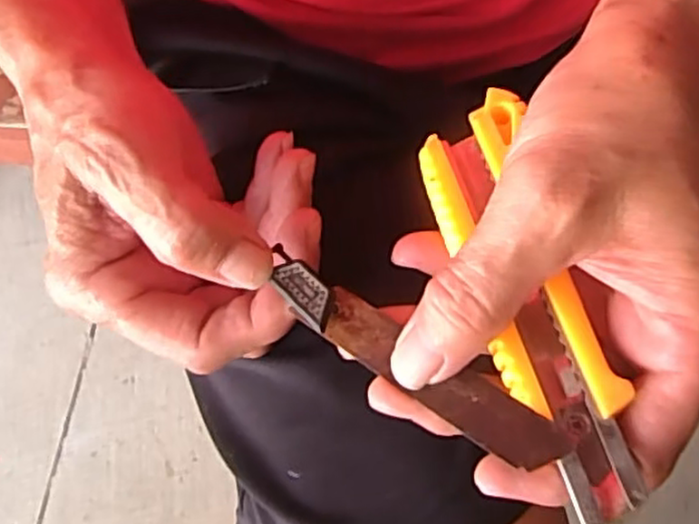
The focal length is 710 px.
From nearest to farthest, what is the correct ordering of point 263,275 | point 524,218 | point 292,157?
1. point 524,218
2. point 263,275
3. point 292,157

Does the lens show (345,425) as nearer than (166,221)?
No

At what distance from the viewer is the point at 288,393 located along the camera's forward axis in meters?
0.269

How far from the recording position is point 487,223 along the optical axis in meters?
0.193

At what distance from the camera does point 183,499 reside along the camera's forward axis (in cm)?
83.7

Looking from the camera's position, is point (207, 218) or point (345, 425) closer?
point (207, 218)

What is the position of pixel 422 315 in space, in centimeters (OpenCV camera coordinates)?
(2.1, 1.6, 20.6)

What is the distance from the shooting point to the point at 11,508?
33.81 inches

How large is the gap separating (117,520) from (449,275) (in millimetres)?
776

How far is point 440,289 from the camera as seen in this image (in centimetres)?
19.9

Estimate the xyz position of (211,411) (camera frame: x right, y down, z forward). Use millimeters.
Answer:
(-59, 65, 313)

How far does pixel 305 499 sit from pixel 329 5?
0.242m

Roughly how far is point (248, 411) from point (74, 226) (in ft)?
0.320

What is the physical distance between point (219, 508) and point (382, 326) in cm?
65.6

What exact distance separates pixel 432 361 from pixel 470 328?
17 millimetres

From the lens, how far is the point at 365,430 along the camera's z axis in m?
0.243

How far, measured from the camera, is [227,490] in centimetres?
81.2

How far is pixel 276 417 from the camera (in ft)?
0.886

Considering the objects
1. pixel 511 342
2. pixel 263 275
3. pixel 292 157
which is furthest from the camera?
pixel 292 157

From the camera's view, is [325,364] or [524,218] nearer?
[524,218]

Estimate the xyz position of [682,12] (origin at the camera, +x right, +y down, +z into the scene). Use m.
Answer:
(0.095, -0.071, 0.196)

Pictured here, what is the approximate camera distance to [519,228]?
0.608ft

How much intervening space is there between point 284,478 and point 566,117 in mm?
159
